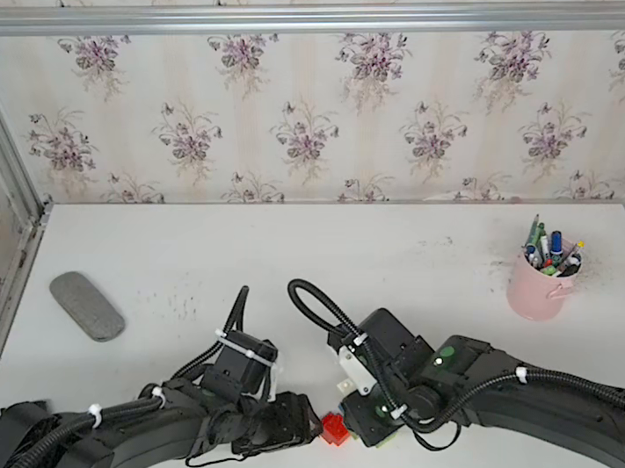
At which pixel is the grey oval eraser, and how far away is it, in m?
(71, 289), 1.049 m
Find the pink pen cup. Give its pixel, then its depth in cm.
(541, 280), 98.1 cm
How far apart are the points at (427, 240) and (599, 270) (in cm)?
30.4
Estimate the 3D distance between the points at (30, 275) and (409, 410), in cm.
76.0
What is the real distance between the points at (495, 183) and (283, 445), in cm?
69.5
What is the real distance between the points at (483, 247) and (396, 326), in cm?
52.0
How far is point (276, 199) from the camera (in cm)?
125.1
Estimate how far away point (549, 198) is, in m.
1.266
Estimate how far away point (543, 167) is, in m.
1.218
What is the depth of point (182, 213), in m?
1.217
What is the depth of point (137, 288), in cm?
109.4
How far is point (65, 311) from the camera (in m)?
1.049
